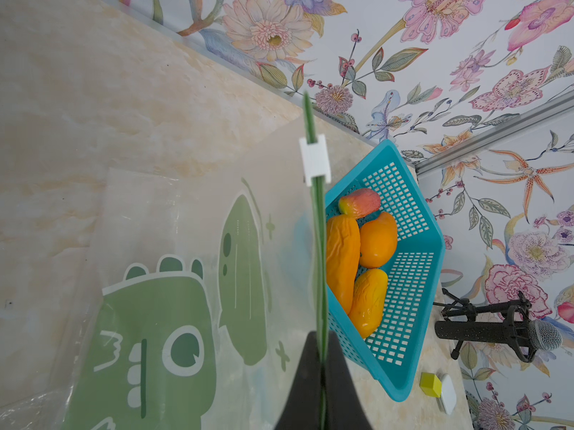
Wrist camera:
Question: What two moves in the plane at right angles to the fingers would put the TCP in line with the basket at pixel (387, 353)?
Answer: 100 millimetres right; 267 millimetres down.

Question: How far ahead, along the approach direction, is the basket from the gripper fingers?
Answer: Roughly 177 millimetres.

